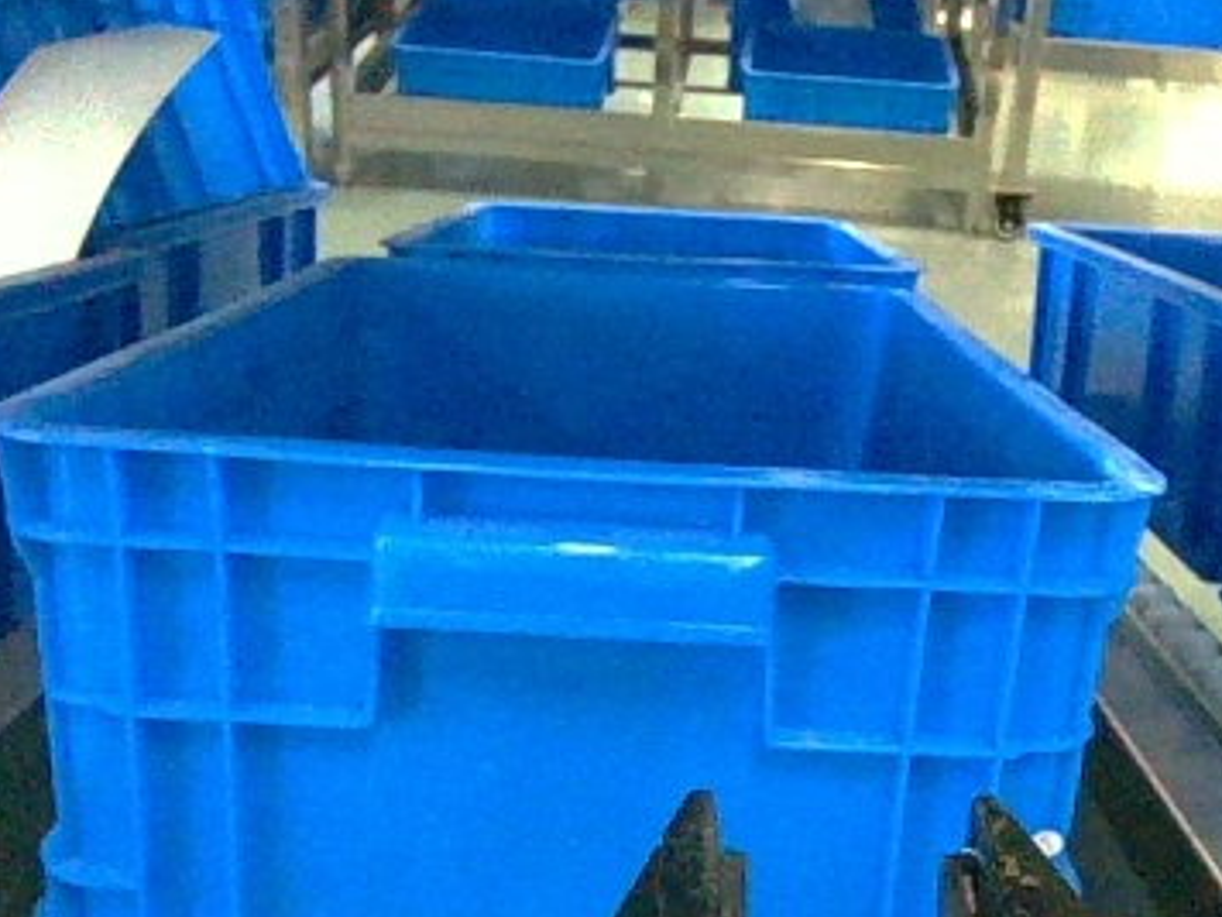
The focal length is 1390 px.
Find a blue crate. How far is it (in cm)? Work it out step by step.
Pixel: (396, 544)
Edges: (40, 604), (1103, 639)
Size in the image = sqrt((1103 - 40)^2 + (639 - 604)^2) = 1064 px
Physical size: about 27.9 cm
Distance = focal length * physical size / size in the image = 1390 * 27.9 / 1064 = 36.4 cm
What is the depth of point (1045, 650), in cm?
36.7
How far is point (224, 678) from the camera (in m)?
0.36
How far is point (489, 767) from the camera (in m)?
0.38
